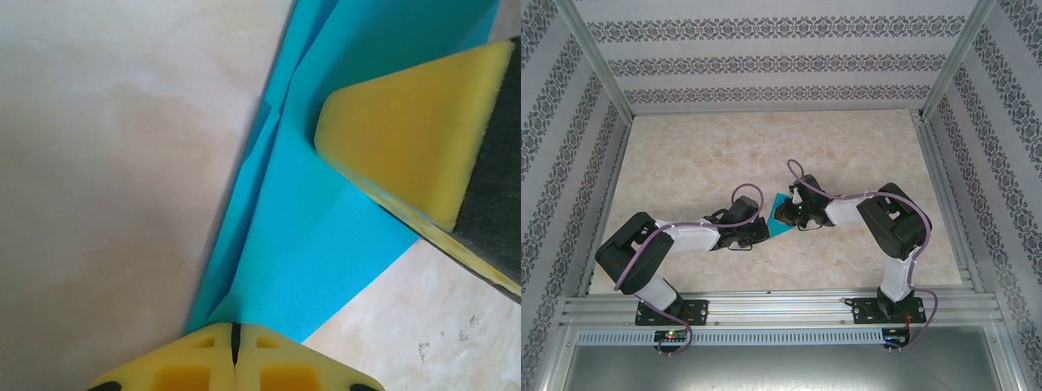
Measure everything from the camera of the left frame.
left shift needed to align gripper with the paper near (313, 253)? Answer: Nope
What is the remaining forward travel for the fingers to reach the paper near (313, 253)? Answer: 2.1 cm more.
